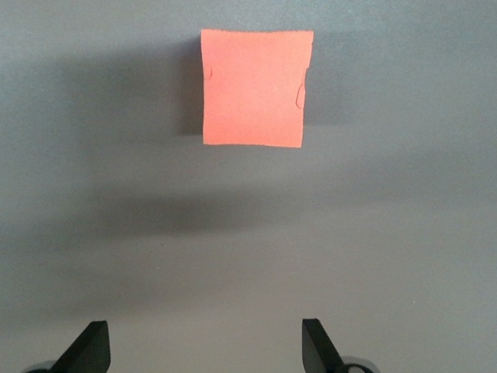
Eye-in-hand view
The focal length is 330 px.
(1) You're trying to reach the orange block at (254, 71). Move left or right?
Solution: Right
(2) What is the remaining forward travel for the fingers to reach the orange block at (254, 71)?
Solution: About 4 cm
